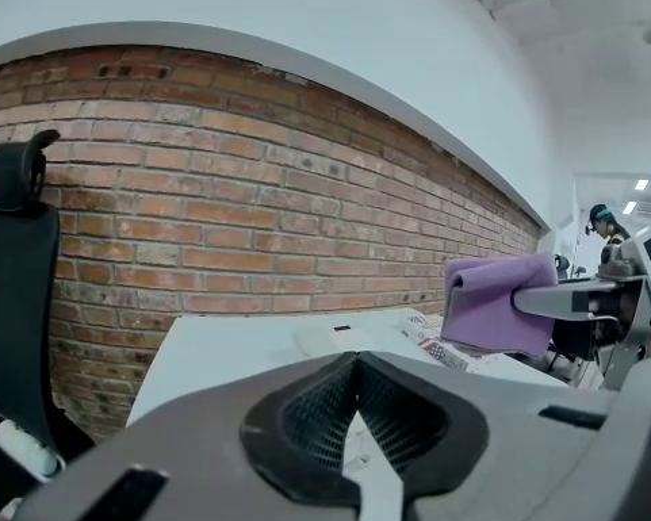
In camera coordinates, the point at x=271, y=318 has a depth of 57.8 centimetres.
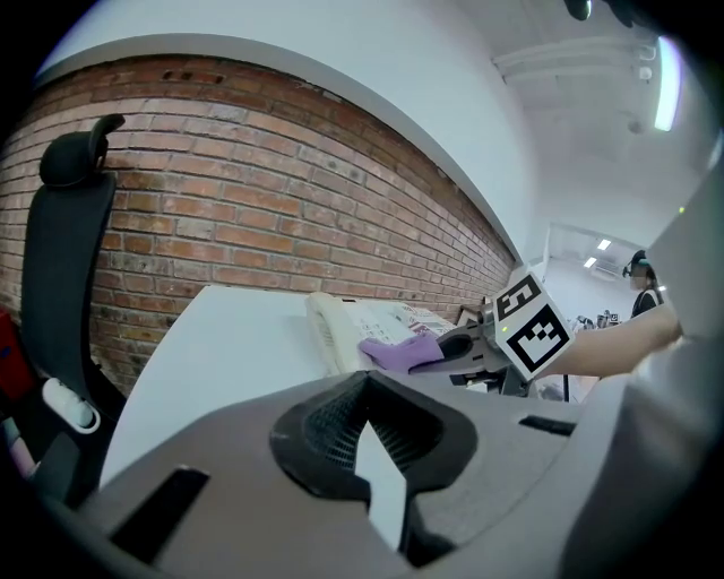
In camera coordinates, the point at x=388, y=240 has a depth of 70.1 centimetres.
